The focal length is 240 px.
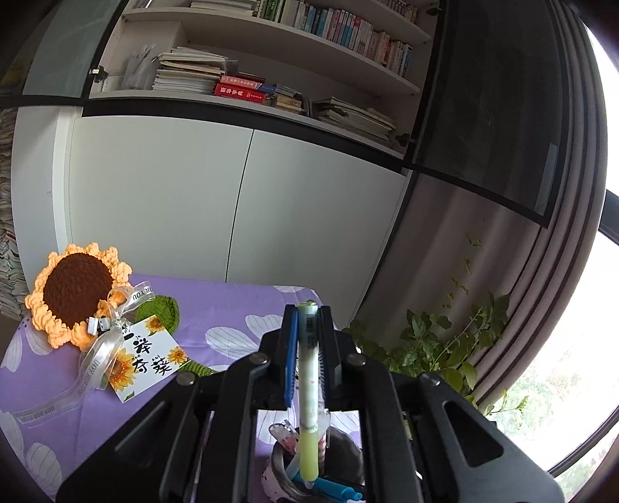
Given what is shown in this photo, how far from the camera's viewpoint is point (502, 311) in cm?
46.7

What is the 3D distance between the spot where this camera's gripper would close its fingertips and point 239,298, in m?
0.321

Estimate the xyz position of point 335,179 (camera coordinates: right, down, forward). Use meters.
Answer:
(0.070, -0.209, 0.655)

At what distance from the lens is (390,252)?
876 mm

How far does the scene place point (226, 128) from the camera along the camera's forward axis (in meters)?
0.485

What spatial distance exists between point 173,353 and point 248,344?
0.120 m

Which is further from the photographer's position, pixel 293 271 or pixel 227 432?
pixel 293 271

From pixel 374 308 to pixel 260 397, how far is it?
0.913 m

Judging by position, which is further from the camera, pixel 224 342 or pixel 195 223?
pixel 195 223

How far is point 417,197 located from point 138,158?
86.9 centimetres

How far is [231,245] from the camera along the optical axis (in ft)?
2.080

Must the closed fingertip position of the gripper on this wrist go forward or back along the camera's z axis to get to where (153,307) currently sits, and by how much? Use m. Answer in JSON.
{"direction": "forward", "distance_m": 0.157}

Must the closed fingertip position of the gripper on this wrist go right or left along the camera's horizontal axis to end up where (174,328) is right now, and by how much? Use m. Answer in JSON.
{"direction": "left", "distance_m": 0.198}

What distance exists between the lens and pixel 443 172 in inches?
23.77

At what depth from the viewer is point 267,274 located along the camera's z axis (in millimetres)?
721

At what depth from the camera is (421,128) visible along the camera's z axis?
65.9 cm

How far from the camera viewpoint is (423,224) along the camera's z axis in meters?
0.749

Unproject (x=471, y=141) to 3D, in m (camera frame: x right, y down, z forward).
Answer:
(0.461, -0.319, 0.513)

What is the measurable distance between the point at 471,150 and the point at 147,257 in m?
0.959

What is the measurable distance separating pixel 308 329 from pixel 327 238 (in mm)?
633

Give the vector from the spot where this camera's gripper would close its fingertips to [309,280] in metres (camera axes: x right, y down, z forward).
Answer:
(-0.003, 0.057, 0.662)

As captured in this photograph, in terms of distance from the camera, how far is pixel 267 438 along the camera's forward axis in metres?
0.202

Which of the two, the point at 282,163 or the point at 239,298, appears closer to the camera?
the point at 239,298

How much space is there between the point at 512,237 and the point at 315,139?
1.996ft

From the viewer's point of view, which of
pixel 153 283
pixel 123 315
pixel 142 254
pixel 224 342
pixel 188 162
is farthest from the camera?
pixel 142 254

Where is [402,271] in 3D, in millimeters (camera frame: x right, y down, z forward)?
(333, 68, 813)

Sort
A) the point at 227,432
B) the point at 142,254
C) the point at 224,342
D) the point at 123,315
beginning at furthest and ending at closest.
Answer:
the point at 142,254 → the point at 224,342 → the point at 123,315 → the point at 227,432
